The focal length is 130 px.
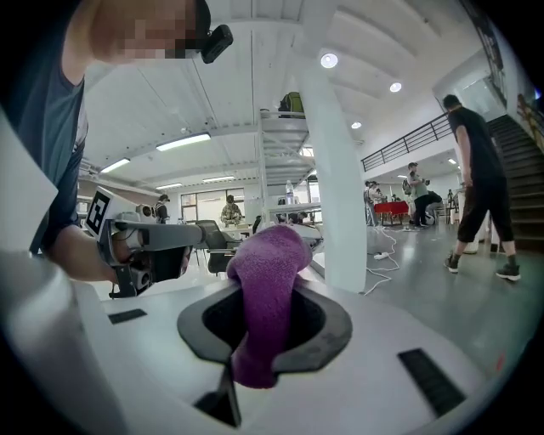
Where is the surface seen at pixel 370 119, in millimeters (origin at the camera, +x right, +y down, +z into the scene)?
(4326, -4125, 3964)

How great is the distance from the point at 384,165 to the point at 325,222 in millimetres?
6664

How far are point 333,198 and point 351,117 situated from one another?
19.012ft

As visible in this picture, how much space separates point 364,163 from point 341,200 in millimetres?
7529

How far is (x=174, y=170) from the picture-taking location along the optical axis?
3724mm

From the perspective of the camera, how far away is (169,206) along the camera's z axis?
175.73 inches

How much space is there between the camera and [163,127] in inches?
70.60

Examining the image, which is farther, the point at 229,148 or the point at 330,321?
the point at 229,148

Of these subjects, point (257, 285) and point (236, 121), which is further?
point (236, 121)

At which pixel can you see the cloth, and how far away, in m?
(265, 297), 0.074 m

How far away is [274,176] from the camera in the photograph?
153.4 cm

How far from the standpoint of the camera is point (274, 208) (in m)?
0.992

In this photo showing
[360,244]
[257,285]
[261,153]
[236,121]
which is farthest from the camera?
[236,121]

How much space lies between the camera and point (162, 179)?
381.7 cm

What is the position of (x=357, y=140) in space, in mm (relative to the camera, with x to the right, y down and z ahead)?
(4809, -4081, 5736)

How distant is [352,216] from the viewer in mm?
782

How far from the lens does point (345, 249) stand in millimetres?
783

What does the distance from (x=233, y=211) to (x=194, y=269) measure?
1.486 m
